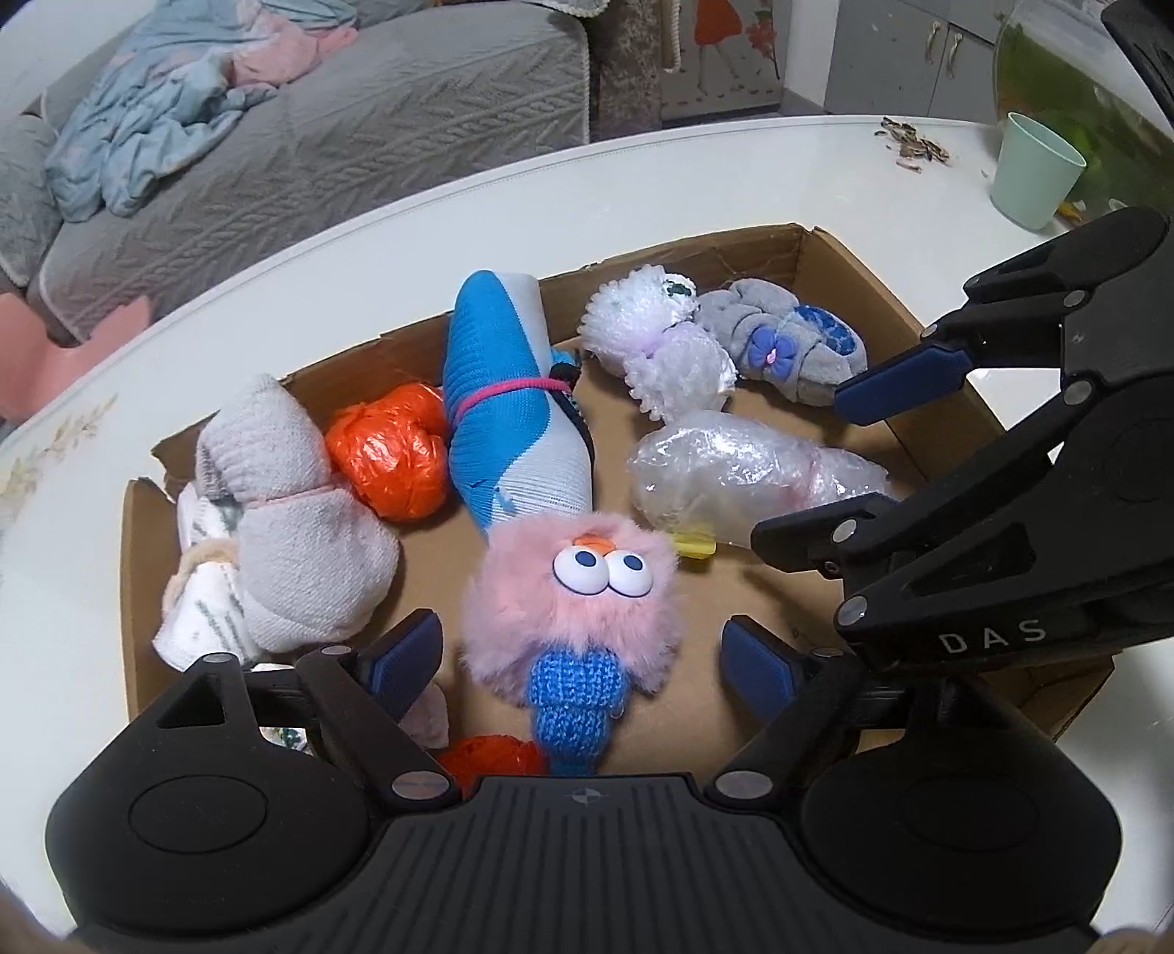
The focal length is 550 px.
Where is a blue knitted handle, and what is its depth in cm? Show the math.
Location: (575, 700)
Endpoints: (533, 712), (621, 712)
Span in the image = 621 - 533 = 88 px
Actual span: about 2.4 cm
Depth = focal length * actual span / span in the image = 550 * 2.4 / 88 = 15.0 cm
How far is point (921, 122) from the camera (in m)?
0.380
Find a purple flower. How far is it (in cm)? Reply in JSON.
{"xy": [784, 344], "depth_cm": 19.5}
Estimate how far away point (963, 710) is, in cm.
7.1
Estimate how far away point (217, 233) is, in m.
0.742
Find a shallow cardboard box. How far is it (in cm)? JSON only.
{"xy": [822, 252], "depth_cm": 20.9}
